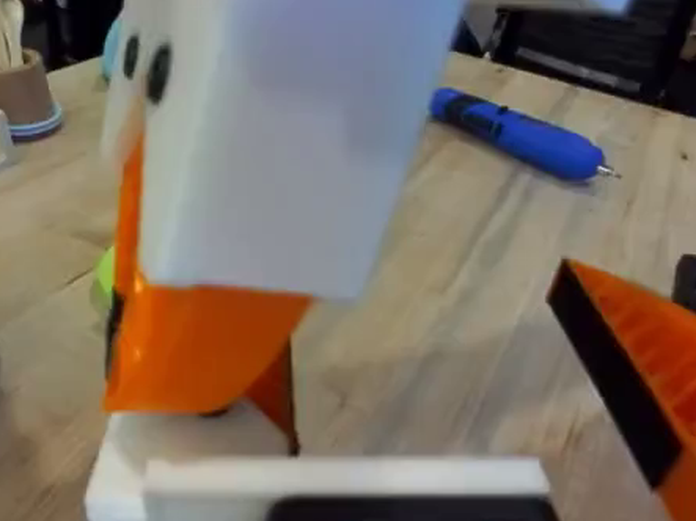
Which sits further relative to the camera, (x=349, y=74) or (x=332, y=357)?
(x=332, y=357)

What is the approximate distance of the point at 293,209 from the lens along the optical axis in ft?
0.284

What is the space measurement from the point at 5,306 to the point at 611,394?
14.71 inches

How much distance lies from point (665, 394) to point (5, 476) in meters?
0.300

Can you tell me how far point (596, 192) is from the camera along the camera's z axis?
62.1 centimetres

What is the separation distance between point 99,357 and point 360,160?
0.312 m

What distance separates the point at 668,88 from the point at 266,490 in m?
1.882

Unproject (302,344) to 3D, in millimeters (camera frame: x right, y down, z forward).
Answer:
(-31, 57, 386)

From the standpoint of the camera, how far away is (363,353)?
1.275 ft

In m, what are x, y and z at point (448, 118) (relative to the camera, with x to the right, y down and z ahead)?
(0.116, -0.167, 0.689)

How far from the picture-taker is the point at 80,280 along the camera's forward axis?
15.52 inches

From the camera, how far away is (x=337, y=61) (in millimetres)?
80

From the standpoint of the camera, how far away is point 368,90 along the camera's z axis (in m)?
0.083

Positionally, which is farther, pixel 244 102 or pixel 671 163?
pixel 671 163

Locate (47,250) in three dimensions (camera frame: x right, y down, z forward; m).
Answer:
(-0.228, -0.008, 0.414)

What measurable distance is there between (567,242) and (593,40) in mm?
1339

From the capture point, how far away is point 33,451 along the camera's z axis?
29.0 centimetres

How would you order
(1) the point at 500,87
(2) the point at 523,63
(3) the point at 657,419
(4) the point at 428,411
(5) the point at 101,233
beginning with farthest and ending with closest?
(2) the point at 523,63, (1) the point at 500,87, (5) the point at 101,233, (4) the point at 428,411, (3) the point at 657,419

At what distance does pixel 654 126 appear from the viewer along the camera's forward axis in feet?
2.598

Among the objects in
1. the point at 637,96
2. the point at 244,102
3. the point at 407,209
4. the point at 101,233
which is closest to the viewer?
the point at 244,102

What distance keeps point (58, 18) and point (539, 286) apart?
108.86 inches

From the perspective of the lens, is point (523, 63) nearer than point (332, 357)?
No

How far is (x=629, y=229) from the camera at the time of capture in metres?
0.571
